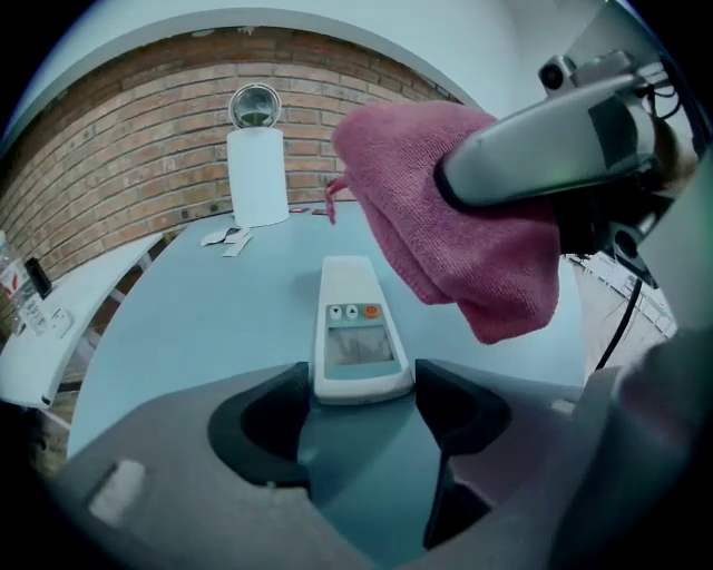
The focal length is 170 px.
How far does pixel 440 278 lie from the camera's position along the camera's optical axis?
7.7 centimetres

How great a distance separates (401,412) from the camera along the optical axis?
3.24 inches

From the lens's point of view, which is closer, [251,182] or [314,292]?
[314,292]

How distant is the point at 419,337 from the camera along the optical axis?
5.08 inches

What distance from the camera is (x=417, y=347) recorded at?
0.397 feet

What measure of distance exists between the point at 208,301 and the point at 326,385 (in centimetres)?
16.1

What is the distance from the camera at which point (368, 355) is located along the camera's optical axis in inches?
3.82

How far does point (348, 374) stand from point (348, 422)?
2.9 cm

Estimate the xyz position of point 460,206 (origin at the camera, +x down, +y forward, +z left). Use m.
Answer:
(-0.033, 0.068, -0.047)

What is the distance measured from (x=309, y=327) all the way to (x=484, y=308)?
0.12 metres

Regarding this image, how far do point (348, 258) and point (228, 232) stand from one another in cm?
26.8

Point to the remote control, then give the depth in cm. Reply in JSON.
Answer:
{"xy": [357, 335], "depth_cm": 10.9}

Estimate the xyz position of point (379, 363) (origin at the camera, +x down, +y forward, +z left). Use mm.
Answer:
(50, 92, -11)

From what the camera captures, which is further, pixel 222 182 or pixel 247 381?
pixel 222 182

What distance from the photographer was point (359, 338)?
0.11 m

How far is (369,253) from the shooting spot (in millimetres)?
257

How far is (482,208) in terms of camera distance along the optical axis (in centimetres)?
6.4

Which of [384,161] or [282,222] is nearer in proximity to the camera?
[384,161]
